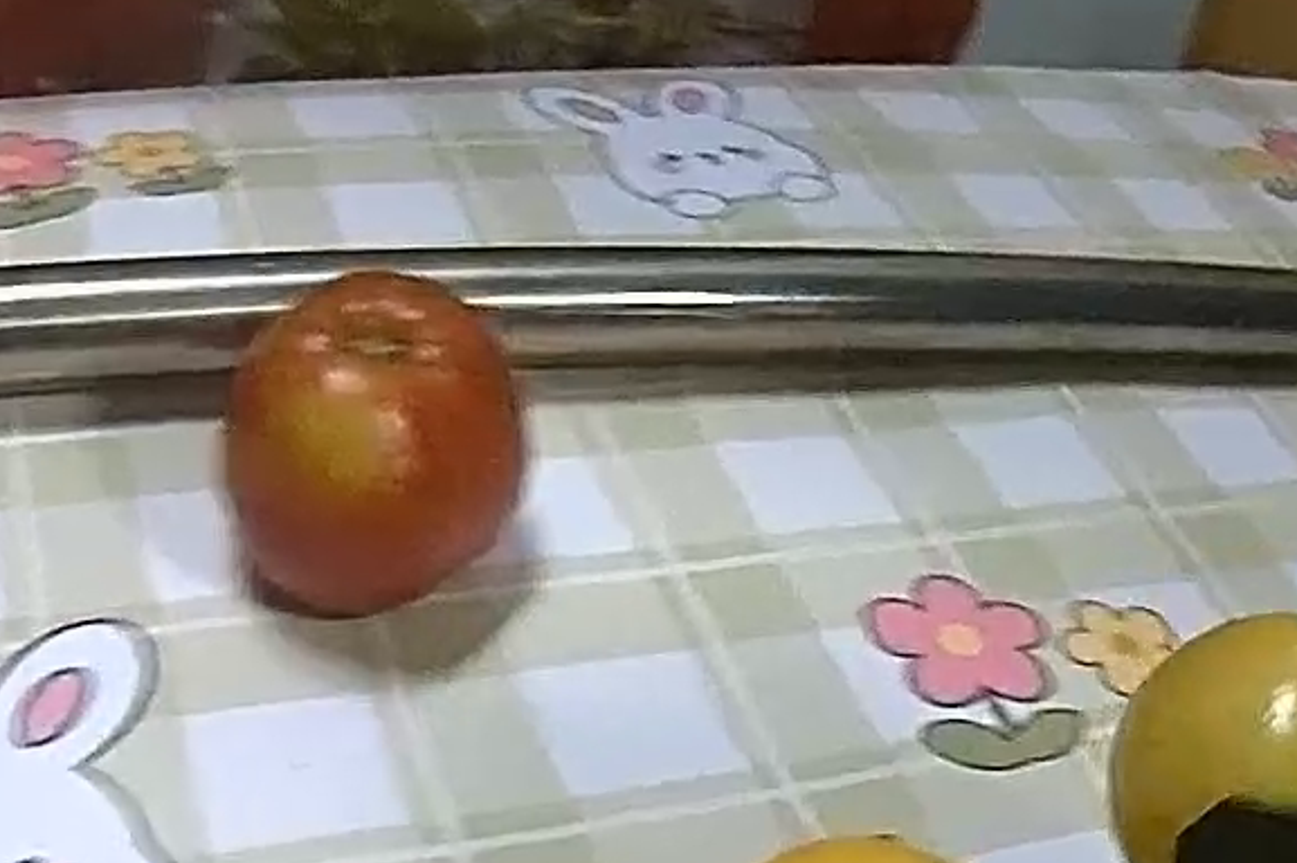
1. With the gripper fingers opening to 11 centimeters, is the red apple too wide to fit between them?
nope
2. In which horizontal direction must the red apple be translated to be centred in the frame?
right
